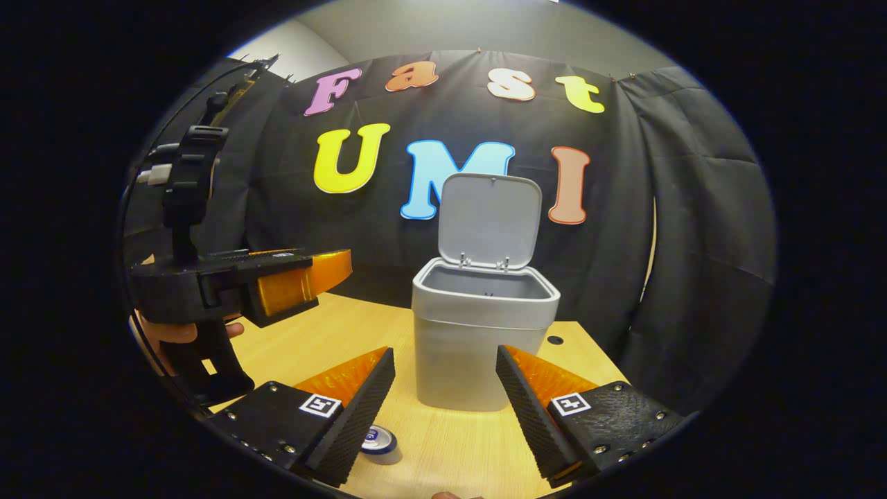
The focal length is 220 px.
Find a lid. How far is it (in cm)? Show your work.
Pixel: (490, 203)
Endpoints: (439, 215), (537, 225)
Size in the image = sqrt((537 - 439)**2 + (225 - 215)**2) = 99 px
True size ~ 19.3 cm
Distance from the camera = focal length * true size / size in the image = 220 * 19.3 / 99 = 42.9 cm
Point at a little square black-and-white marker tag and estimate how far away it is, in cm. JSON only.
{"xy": [571, 404], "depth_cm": 5.9}
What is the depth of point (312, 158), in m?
0.672
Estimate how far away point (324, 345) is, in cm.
45.9
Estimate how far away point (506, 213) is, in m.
0.402
